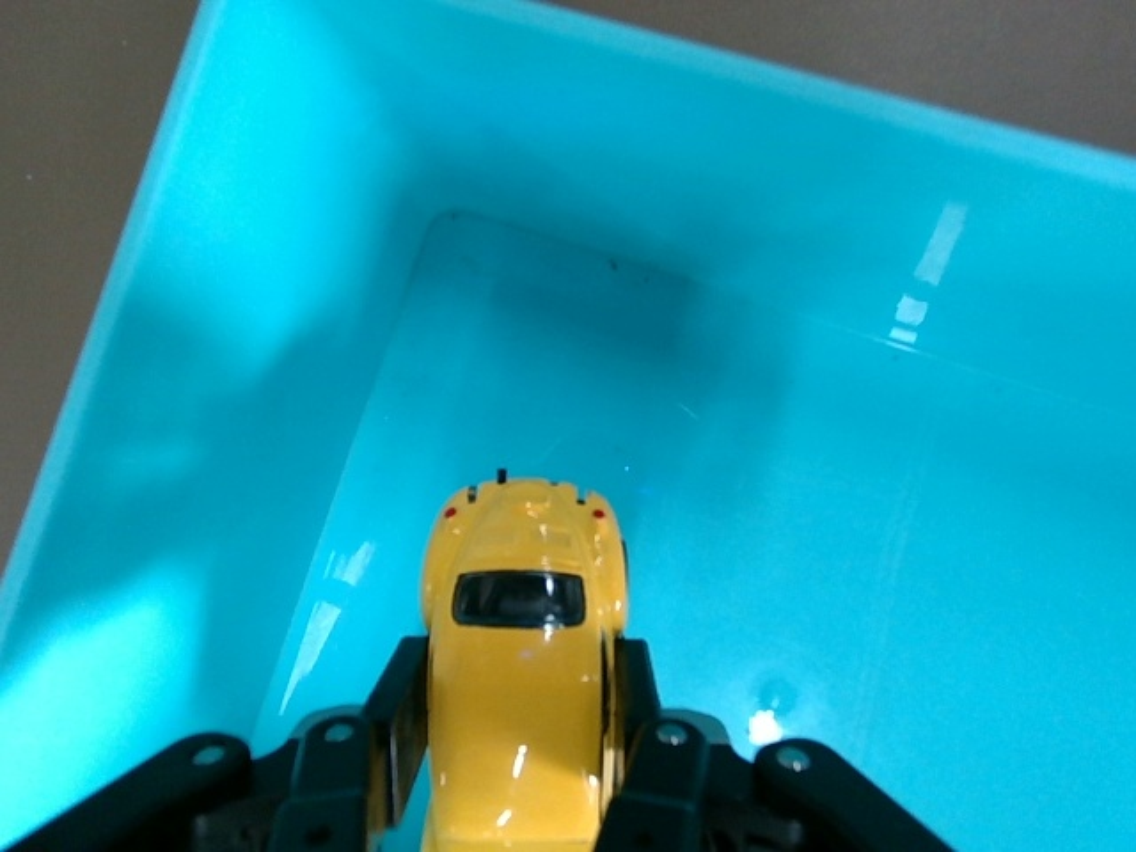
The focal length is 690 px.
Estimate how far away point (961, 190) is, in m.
0.131
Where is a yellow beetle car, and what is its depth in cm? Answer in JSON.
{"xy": [526, 558], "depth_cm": 14.5}
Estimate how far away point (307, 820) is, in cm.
8.8
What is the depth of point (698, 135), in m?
0.144
